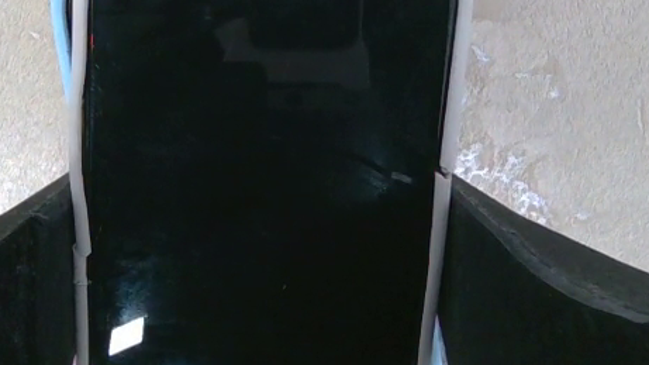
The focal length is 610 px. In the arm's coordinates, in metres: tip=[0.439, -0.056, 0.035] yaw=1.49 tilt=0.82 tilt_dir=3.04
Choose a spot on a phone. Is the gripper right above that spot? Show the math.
Phone: pixel (271, 28)
Where the gripper would land: (260, 179)
Error right in the image: about 0.002 m
Error up in the image: about 0.034 m
Image right, in the arm's axes = (cos(yaw), sin(yaw)) = (cos(1.49), sin(1.49)) = (0.081, 0.997)
Image up, in the arm's axes = (-sin(yaw), cos(yaw)) = (-0.997, 0.081)
Move = error right * image right + error up * image up = 0.002 * (0.081, 0.997) + 0.034 * (-0.997, 0.081) = (-0.034, 0.005) m
Goal = tip + move = (0.439, -0.056) + (-0.034, 0.005) = (0.405, -0.051) m
Length of the move = sqrt((-0.034)^2 + 0.005^2) = 0.034 m
Lined up (within 0.02 m)? 0.034 >= 0.02, so no
